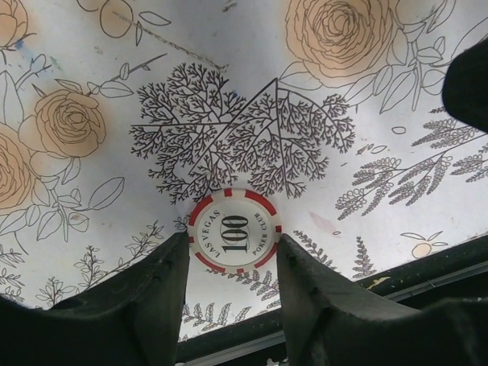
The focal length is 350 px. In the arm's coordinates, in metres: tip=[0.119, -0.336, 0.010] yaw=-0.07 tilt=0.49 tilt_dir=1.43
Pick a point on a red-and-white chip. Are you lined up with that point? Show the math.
Red-and-white chip: at (235, 227)
Going straight down, the gripper lands at: (230, 240)
Error right in the image ~ 0.002 m
Error up in the image ~ 0.007 m
Image right, in the arm's axes = (cos(yaw), sin(yaw)) = (cos(-0.07), sin(-0.07)) = (0.998, -0.070)
Image up, in the arm's axes = (-sin(yaw), cos(yaw)) = (0.070, 0.998)
Move = error right * image right + error up * image up = 0.002 * (0.998, -0.070) + 0.007 * (0.070, 0.998) = (0.002, 0.007) m
New position = tip + move = (0.119, -0.336) + (0.002, 0.007) = (0.121, -0.329) m
Length of the move = sqrt(0.002**2 + 0.007**2) = 0.007 m
Lined up (within 0.02 m)? 0.007 < 0.02, so yes
